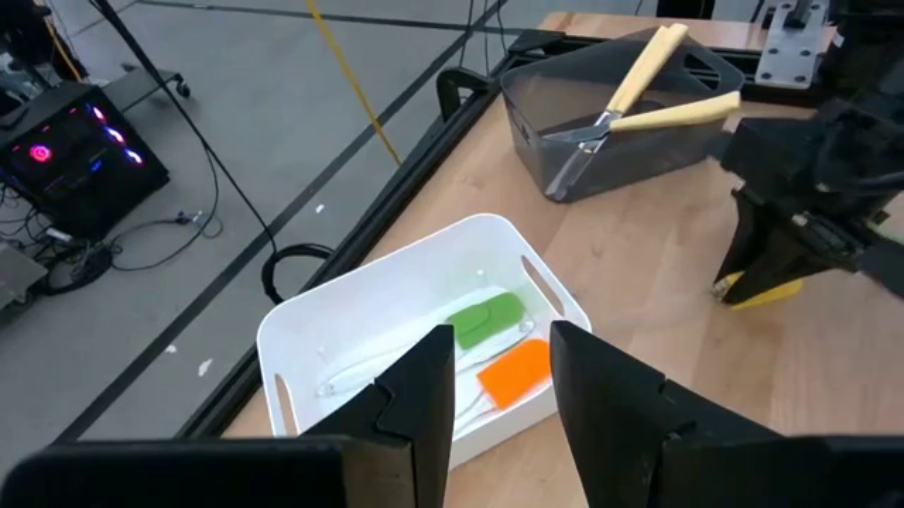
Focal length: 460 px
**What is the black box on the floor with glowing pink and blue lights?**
A desktop computer

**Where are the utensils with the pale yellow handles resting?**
They are resting in the dark grey basket.

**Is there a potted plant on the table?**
No, there is no potted plant on the table.

**Which side would I find the white bin located at [355, 318] on relative to my fingers, left or right?**
left

